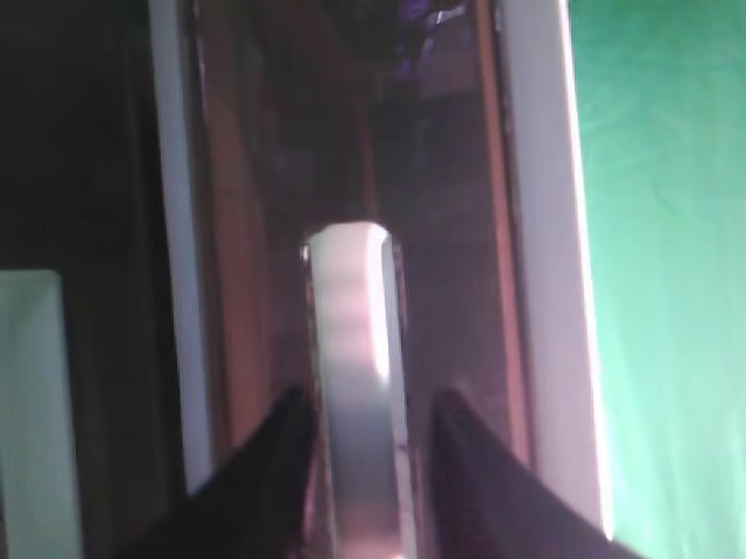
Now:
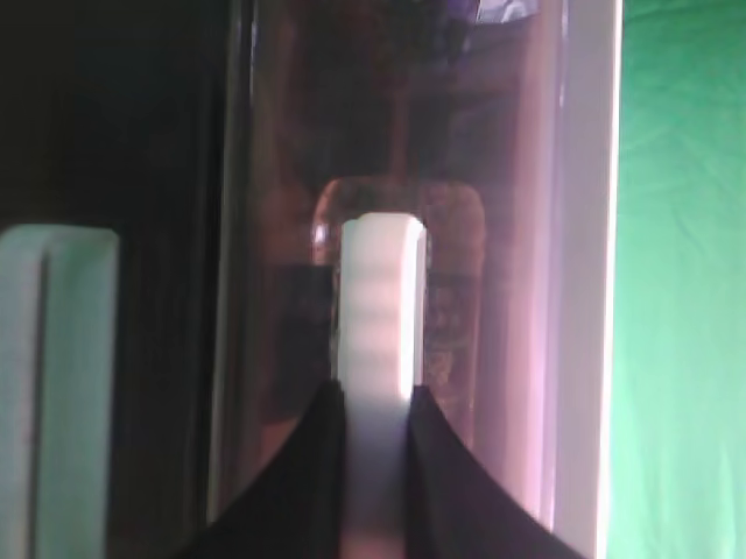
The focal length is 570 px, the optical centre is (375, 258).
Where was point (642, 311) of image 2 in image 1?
[625, 292]
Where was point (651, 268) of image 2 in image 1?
[629, 247]
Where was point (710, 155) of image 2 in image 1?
[677, 125]
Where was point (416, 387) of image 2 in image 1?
moved
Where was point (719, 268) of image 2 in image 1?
[699, 240]
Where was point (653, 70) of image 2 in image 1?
[610, 44]
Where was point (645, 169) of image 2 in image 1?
[612, 146]
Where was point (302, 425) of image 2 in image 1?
on the gripper
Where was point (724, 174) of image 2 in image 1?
[693, 143]
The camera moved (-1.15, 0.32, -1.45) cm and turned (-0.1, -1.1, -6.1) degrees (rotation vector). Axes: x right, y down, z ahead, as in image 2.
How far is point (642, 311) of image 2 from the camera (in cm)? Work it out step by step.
Same point in image 1: (625, 292)
Lens distortion: small
Without the rotation = (625, 292) rotated by (0.1, 1.1, 6.1) degrees = (633, 318)
Shift in x = 633 - 642 = -9 px, too small to triangulate
Depth by eye ~ 34.7 cm
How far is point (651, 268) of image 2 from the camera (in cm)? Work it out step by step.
Same point in image 1: (629, 247)
Lens distortion: small
Without the rotation = (629, 247) rotated by (0.1, 1.1, 6.1) degrees = (642, 274)
Shift in x = 642 - 651 = -9 px, too small to triangulate
Depth by eye ~ 34.8 cm
